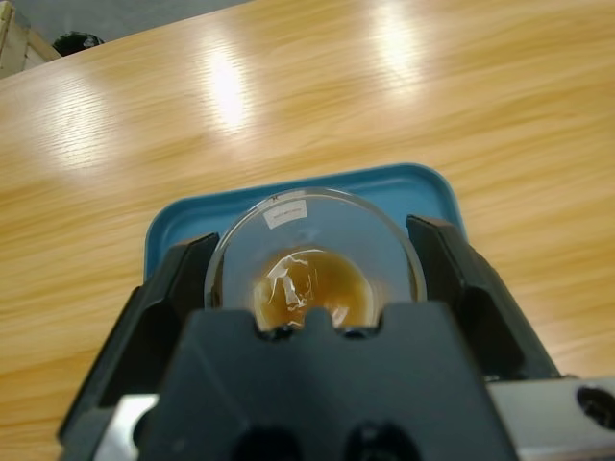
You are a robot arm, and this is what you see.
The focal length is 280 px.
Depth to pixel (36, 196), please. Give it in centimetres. Maybe 26.6 cm.
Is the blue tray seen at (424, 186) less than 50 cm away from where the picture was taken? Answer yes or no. Yes
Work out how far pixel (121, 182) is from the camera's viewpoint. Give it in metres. Approximately 0.258 m.
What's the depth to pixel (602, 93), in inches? Roughly 9.0 in from the viewpoint.
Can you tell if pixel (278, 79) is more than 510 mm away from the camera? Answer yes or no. No
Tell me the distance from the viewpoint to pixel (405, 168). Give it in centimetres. Estimated at 22.0 cm.
